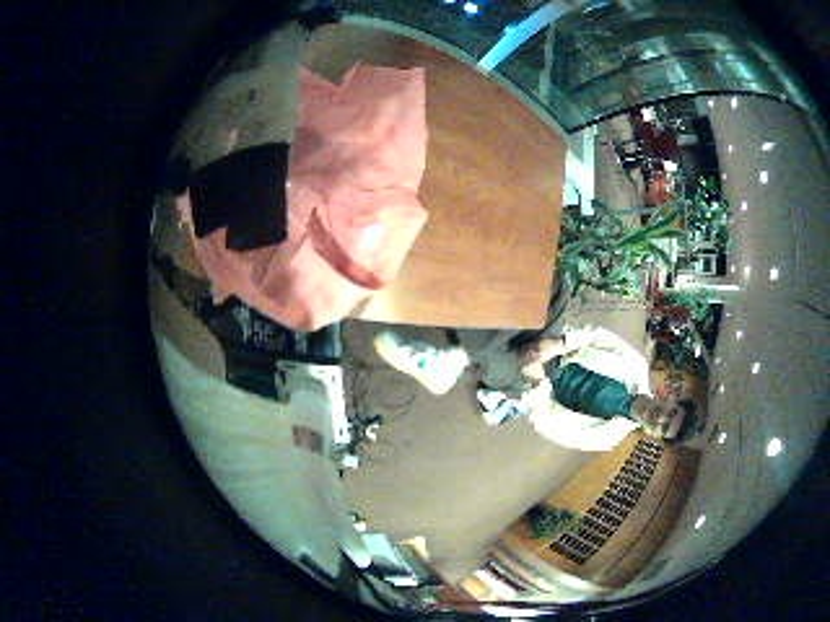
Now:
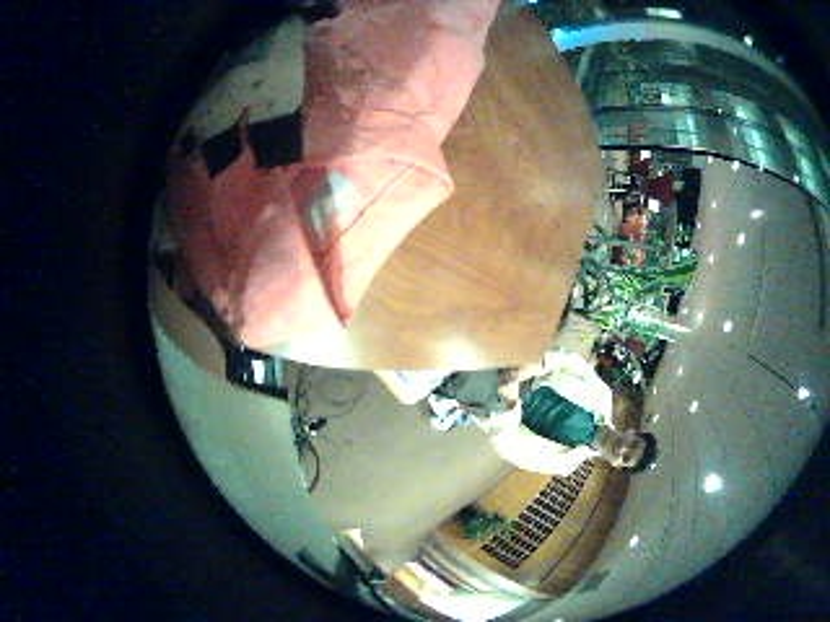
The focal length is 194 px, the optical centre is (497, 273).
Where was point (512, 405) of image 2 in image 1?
[537, 383]
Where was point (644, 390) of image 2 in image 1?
[707, 362]
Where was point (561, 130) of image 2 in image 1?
[499, 140]
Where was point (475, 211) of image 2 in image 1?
[436, 222]
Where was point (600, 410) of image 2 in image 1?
[634, 380]
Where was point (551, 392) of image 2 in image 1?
[579, 368]
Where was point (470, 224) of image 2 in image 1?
[434, 230]
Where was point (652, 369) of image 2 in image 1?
[713, 338]
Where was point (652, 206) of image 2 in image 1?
[668, 166]
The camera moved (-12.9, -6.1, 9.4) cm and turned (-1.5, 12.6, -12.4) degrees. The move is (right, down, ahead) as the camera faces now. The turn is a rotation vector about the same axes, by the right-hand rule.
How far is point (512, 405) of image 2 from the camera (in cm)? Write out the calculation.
Match in image 1: (537, 383)
Lens distortion: too large to triangulate
Depth by eye ≈ 59.8 cm
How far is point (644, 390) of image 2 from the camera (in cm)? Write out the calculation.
Match in image 1: (707, 362)
Lens distortion: too large to triangulate
Depth by eye ≈ 509.5 cm
